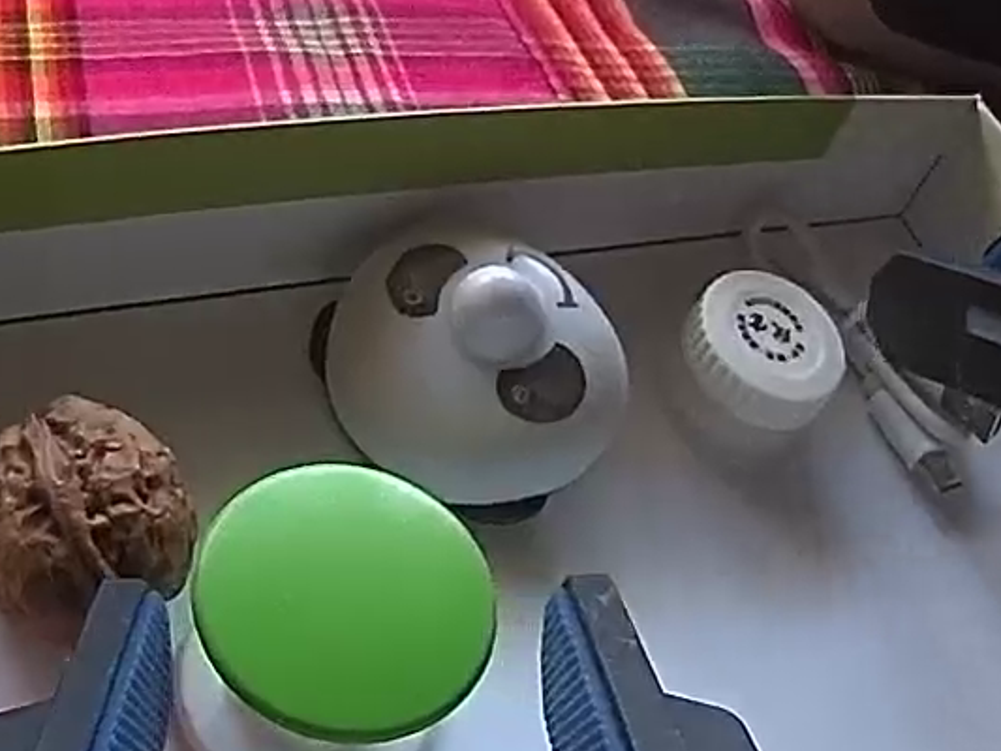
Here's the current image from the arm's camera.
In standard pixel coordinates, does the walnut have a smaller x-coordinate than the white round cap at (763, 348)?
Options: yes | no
yes
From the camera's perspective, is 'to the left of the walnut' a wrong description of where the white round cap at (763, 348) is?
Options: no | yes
yes
